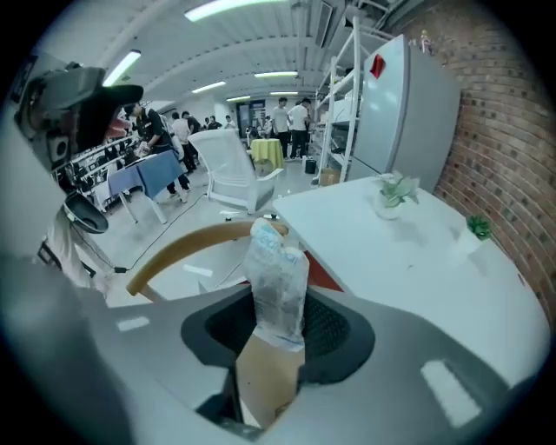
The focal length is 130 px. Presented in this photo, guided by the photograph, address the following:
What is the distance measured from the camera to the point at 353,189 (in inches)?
12.00

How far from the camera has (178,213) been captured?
148.2cm

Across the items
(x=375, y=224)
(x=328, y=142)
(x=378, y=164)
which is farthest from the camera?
(x=328, y=142)

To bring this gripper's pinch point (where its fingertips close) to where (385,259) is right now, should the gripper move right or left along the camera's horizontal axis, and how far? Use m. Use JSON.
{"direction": "right", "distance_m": 0.142}

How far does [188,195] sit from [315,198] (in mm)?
2294

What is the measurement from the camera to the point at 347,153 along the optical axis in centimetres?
102.4

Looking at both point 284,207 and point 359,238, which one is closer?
point 359,238

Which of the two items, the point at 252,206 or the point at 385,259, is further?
the point at 252,206

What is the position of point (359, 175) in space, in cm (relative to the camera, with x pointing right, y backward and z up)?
(59.2, -90.5, 35.0)

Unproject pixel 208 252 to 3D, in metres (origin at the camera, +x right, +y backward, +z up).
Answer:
(-0.659, -1.044, -0.289)

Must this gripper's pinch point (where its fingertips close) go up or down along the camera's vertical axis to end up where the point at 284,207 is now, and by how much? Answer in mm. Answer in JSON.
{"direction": "up", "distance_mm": 76}

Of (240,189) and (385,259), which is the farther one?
(240,189)

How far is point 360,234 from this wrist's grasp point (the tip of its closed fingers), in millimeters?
149

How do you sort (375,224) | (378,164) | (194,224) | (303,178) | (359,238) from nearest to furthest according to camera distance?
(359,238)
(375,224)
(378,164)
(194,224)
(303,178)

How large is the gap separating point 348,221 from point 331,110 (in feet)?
6.489

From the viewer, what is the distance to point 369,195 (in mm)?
286

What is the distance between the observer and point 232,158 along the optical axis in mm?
662

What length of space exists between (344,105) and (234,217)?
1704mm

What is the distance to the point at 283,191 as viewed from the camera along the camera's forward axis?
1.842m

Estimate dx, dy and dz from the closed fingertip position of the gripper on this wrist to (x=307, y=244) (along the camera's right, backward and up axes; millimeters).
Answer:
(39, -63, 20)

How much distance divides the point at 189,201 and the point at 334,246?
2.170 meters

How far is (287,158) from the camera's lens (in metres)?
3.317

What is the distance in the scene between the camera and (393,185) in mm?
186

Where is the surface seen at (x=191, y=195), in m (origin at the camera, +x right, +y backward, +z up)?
(-1.516, -1.872, 0.410)

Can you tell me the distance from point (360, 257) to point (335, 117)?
6.047 feet

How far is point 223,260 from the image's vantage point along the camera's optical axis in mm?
993

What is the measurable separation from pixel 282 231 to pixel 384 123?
863 millimetres
